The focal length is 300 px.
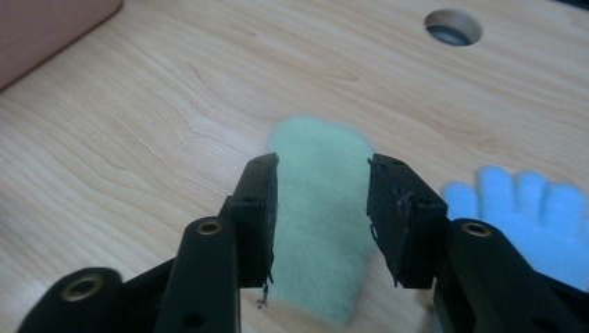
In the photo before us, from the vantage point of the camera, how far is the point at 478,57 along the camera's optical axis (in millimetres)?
249

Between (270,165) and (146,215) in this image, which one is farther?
(146,215)

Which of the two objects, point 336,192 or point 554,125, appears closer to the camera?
point 336,192

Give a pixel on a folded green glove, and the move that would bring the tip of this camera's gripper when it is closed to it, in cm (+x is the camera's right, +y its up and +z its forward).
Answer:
(318, 229), offset (0.5, -2.8, 5.0)

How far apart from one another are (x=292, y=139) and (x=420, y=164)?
0.09 m

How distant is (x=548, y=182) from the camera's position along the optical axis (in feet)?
0.62

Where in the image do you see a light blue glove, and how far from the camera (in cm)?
(518, 204), 17.8 cm

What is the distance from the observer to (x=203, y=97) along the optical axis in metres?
0.23

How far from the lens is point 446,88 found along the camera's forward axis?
9.19 inches

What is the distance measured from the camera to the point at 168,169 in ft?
0.66

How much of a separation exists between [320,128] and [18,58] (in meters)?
0.24

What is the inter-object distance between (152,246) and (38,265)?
6.4cm

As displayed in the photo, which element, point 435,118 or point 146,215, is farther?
point 435,118

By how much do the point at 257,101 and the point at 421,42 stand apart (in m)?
0.15

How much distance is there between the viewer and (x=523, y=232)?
0.554 ft

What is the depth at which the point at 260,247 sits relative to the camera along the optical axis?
73 millimetres

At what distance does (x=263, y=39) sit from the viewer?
0.855 ft

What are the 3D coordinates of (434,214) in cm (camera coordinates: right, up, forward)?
(3.3, -1.1, 7.1)

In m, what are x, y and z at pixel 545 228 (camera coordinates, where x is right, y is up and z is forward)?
(0.142, -0.035, 0.169)
